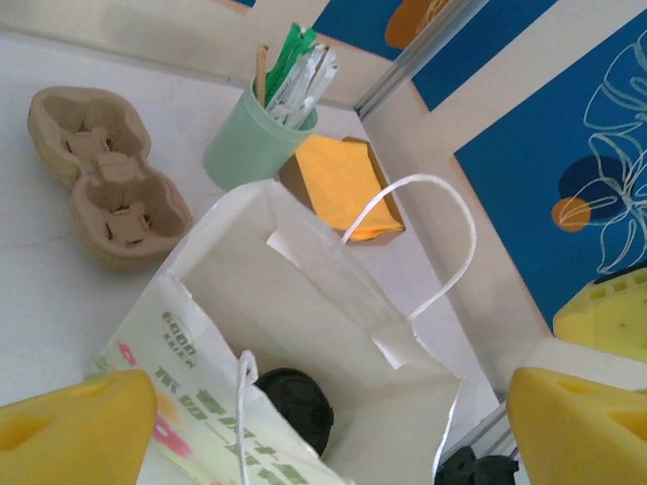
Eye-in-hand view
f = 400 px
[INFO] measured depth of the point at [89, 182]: 39.8 cm.
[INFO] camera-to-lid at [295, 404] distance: 35.1 cm.
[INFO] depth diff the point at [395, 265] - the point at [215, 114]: 10.2 cm.
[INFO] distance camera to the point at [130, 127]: 45.7 cm.
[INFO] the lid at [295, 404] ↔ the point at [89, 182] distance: 29.8 cm.
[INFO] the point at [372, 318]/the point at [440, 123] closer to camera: The point at [372, 318].
